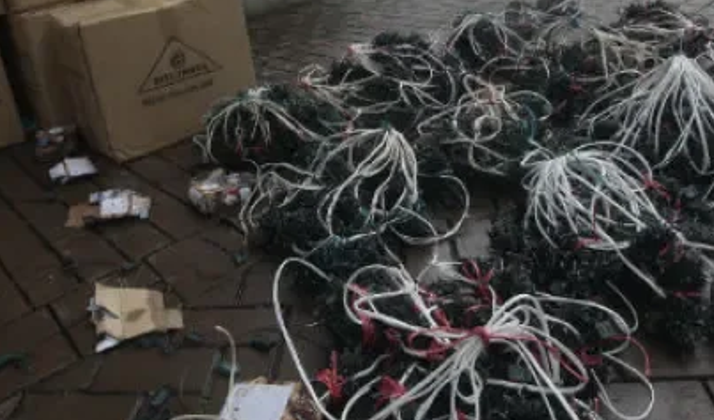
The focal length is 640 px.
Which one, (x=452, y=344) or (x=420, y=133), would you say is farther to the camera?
(x=420, y=133)

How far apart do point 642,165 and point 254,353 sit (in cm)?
144

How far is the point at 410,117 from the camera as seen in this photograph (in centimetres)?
285

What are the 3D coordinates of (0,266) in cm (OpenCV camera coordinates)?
(-122, 19, 221)

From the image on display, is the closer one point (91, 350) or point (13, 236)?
point (91, 350)

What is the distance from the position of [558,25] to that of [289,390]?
2649 mm

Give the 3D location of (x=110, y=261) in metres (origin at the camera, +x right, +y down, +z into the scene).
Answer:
(-0.83, 0.16, 2.19)

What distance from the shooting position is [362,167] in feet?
7.40

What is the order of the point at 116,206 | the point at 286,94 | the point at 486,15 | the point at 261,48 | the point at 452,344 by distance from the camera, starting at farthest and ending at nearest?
1. the point at 261,48
2. the point at 486,15
3. the point at 286,94
4. the point at 116,206
5. the point at 452,344

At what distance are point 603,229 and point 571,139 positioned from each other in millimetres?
654

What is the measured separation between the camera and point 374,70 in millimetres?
3043

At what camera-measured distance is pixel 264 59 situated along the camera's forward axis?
3985 millimetres

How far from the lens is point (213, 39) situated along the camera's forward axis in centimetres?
295

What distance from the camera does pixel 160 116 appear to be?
9.46ft

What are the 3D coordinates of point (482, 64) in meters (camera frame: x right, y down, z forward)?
(0.63, -0.74, 3.22)

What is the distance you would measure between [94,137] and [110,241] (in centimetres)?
81

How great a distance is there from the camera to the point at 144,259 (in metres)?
2.19

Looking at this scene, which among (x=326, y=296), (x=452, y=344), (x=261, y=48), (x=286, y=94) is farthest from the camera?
(x=261, y=48)

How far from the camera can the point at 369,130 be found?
2435 millimetres

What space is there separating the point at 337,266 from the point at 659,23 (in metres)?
2.34

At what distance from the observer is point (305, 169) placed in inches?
96.9

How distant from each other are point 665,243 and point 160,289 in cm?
147

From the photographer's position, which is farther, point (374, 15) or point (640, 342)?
point (374, 15)
